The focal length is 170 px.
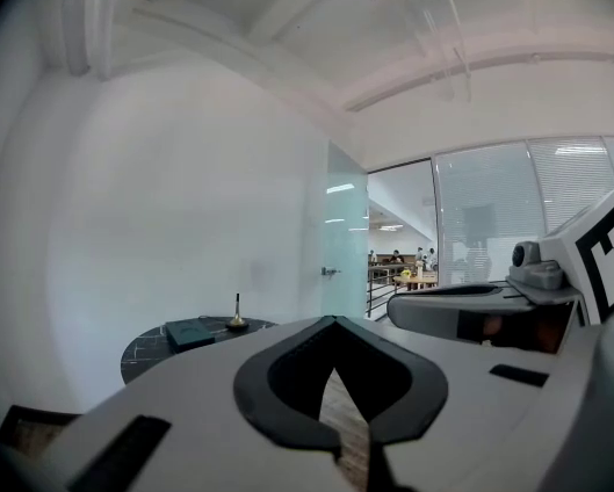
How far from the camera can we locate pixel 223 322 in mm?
981

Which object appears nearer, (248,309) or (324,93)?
(248,309)

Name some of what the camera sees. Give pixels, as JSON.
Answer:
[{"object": "table", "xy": [146, 352]}]

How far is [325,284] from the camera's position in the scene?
1.569m

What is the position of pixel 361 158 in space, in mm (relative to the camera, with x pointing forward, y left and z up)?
(2216, -756, 1246)

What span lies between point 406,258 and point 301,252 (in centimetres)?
273.5

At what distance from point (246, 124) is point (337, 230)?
123.9 centimetres

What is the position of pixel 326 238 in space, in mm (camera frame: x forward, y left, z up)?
(1627, -183, 69)

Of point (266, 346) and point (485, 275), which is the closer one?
point (266, 346)

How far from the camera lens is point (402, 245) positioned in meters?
3.328

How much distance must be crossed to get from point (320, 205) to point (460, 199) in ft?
4.821

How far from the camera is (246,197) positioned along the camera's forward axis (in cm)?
118.8

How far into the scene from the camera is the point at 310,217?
159.3 cm

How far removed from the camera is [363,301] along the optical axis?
2.047m

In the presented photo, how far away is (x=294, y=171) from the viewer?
4.778 feet

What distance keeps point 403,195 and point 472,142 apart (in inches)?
52.84

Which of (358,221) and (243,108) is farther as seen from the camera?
(358,221)

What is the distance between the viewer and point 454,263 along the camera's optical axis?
1.405 metres
